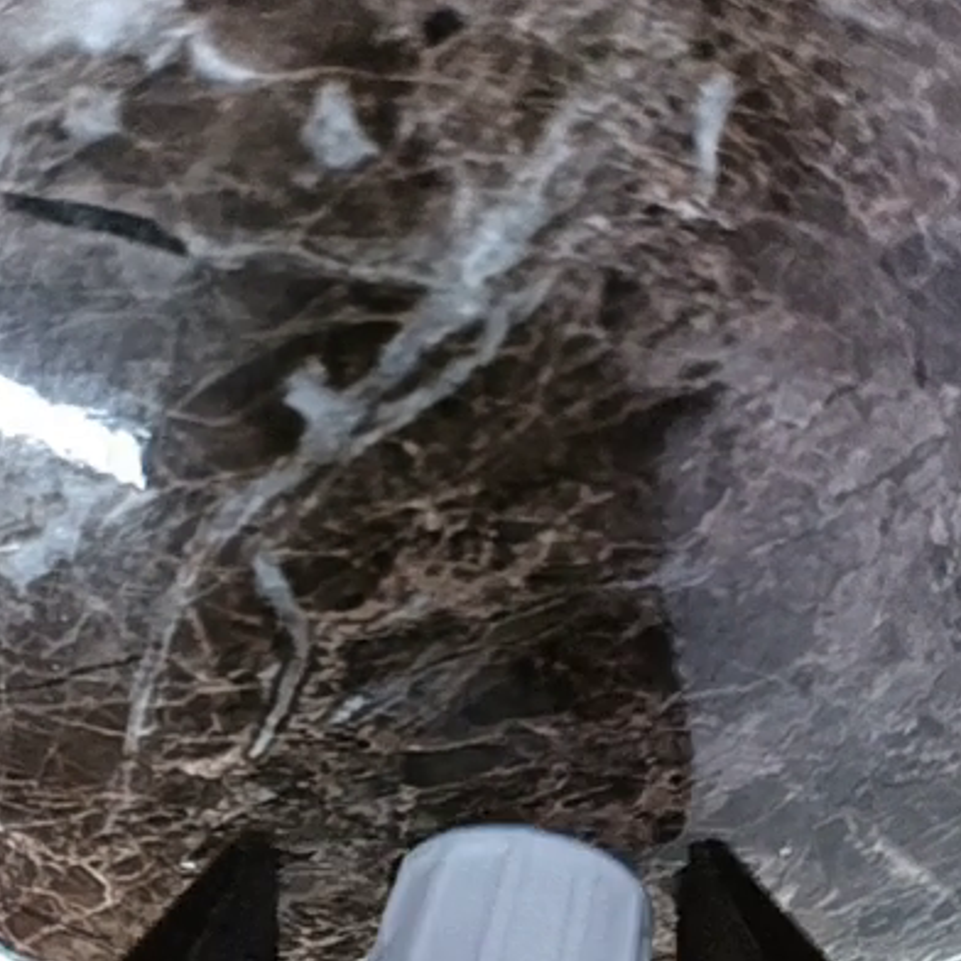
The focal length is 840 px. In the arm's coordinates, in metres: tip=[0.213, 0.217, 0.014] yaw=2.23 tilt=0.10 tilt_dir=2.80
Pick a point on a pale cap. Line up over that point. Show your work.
Pale cap: at (501, 947)
Going straight down, the gripper lands at: (475, 884)
Error right in the picture ≈ 0.002 m
Error up in the picture ≈ 0.007 m (measured parallel to the ground, though from here the point appears below the landing spot)
Picture right, in the arm's axes = (cos(yaw), sin(yaw)) = (cos(2.23), sin(2.23)) = (-0.612, 0.790)
Picture up, in the arm's axes = (-sin(yaw), cos(yaw)) = (-0.790, -0.612)
Move = error right × picture right + error up × picture up = 0.002 × (-0.612, 0.790) + 0.007 × (-0.790, -0.612) = (-0.007, -0.003) m
Target = tip + move = (0.213, 0.217) + (-0.007, -0.003) = (0.206, 0.214) m
Distance to move = √((-0.007)² + (-0.003)²) = 0.008 m
Already lined up (within 0.02 m)? 0.008 < 0.02, so yes
